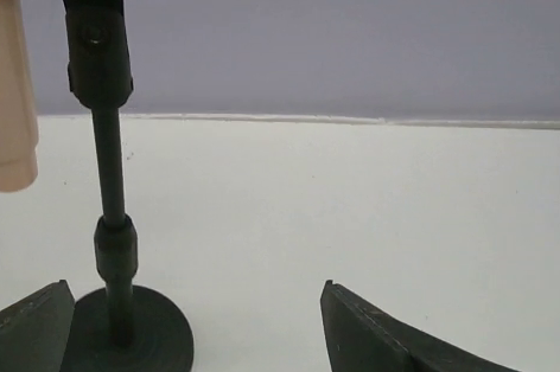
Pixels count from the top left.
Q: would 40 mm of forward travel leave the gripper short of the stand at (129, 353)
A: yes
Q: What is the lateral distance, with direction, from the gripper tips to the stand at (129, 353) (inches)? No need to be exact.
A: 2 to the left
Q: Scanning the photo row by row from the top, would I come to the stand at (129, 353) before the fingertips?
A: no
